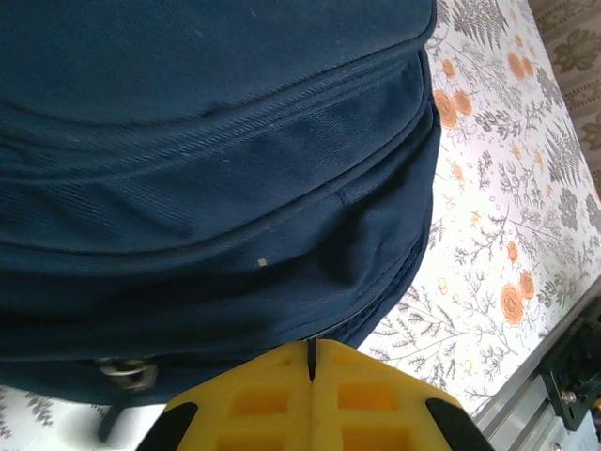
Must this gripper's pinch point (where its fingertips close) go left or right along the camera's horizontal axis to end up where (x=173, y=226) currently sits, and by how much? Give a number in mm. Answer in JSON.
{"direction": "left", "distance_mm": 47}

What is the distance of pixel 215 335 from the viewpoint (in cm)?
14.1

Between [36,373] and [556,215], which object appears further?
[556,215]

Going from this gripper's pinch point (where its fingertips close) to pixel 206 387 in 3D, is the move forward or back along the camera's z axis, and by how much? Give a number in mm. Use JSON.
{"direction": "back", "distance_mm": 25}

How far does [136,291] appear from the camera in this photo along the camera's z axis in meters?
0.137

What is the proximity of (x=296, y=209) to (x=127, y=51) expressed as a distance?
0.081 metres

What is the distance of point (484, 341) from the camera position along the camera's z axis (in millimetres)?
315

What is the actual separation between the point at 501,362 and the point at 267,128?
1.024 feet

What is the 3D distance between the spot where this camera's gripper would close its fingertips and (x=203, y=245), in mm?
66

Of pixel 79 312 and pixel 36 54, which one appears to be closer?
pixel 36 54

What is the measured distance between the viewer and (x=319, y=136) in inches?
5.85

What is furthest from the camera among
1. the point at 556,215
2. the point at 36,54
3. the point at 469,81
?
the point at 556,215

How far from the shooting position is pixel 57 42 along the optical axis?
3.55 inches

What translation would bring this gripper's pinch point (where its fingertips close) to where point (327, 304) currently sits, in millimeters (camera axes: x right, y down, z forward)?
(9, 0, 67)

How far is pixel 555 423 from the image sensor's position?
347mm

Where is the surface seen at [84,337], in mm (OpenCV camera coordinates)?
(-77, 39, 126)

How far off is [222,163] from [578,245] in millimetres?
527

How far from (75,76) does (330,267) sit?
11.6cm

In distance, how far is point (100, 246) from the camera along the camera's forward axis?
0.392 ft

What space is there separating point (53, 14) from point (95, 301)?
0.090 metres

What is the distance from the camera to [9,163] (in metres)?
0.101

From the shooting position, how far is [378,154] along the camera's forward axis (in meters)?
0.173

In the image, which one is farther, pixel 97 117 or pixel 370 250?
pixel 370 250

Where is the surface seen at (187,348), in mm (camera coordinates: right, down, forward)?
(-44, 46, 138)

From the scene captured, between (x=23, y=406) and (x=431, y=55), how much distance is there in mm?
408

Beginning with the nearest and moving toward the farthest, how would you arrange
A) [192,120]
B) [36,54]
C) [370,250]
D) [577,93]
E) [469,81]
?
[36,54]
[192,120]
[370,250]
[469,81]
[577,93]

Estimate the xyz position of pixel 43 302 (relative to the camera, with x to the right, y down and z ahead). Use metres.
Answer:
(-0.088, 0.026, 0.123)
